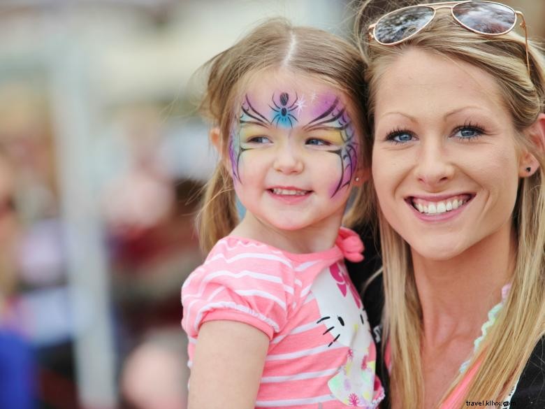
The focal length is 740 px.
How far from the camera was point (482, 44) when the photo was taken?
2070 mm

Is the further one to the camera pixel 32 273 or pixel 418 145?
pixel 32 273

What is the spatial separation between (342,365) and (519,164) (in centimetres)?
78

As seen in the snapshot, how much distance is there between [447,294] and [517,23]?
0.85 m

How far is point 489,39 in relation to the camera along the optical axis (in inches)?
81.8

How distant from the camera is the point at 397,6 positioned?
2.60m

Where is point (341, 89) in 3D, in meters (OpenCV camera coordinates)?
(0.21, -0.35, 2.24)

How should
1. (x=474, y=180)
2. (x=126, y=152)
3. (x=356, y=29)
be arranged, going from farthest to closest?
(x=126, y=152), (x=356, y=29), (x=474, y=180)

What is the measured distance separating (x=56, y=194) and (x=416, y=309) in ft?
13.4

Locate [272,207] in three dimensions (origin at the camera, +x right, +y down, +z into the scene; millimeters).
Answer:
(-1, 8, 2180)

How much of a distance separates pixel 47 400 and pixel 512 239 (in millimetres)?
4142

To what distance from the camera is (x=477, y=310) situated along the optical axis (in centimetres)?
226

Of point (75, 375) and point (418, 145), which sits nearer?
point (418, 145)

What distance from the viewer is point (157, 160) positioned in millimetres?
6691

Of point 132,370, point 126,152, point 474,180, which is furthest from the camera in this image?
point 126,152

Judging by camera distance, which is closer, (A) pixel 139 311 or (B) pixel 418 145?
(B) pixel 418 145

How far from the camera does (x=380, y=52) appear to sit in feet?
7.39

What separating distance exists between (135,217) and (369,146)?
13.6 ft

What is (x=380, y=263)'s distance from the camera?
8.56 feet

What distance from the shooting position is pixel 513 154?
6.86 ft

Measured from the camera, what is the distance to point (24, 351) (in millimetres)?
4449

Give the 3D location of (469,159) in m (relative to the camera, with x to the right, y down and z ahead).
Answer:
(0.54, -0.13, 2.05)

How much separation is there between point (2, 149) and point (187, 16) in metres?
2.69
